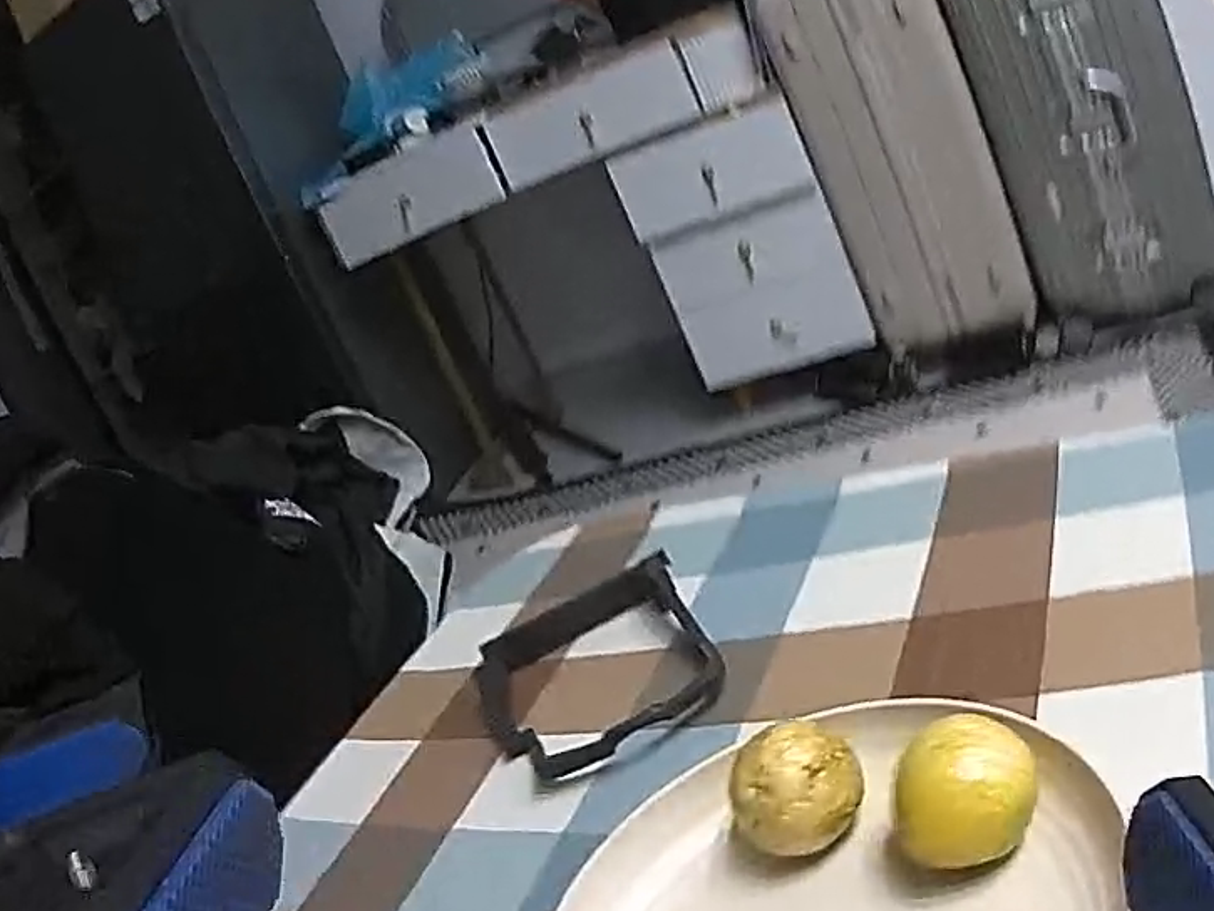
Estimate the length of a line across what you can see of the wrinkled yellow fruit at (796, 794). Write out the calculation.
True span ≈ 5.1 cm
Edges: (796, 720), (796, 863)
Span in pixels = 863 − 720 = 143 px
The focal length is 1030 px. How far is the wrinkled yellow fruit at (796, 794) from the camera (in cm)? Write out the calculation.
Depth = focal length × true span / span in pixels = 1030 × 5.1 / 143 = 36.7 cm
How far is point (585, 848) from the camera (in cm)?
41.7
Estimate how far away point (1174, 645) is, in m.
0.38
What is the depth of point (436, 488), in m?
2.33
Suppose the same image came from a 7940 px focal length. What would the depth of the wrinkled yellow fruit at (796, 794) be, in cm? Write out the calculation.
Depth = focal length × true span / span in pixels = 7940 × 5.1 / 143 = 283.2 cm
